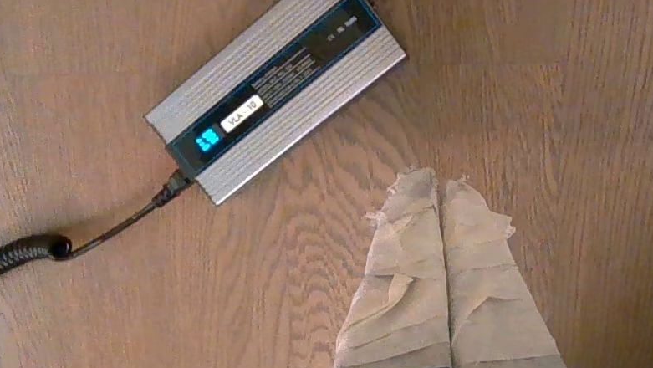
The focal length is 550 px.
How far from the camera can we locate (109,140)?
53.2cm

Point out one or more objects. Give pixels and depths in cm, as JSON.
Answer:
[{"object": "charger", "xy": [274, 79], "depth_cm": 46.3}]

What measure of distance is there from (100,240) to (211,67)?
0.645ft

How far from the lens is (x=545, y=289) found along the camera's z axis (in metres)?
0.505

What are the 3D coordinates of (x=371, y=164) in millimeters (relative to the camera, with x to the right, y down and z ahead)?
(44, -18, 513)

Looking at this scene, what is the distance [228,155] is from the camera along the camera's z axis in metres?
0.476

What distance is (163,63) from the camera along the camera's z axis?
51.8cm

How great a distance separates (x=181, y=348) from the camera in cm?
56.0

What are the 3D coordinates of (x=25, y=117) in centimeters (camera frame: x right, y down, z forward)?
(-27.9, -6.1, 53.9)

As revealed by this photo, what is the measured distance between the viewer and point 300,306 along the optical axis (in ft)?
1.768

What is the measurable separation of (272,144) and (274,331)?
19.6 cm

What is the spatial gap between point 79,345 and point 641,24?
62.5 centimetres

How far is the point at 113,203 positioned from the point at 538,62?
41.9 cm

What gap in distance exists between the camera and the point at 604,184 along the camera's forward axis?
486 millimetres

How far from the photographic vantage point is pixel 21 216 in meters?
0.553
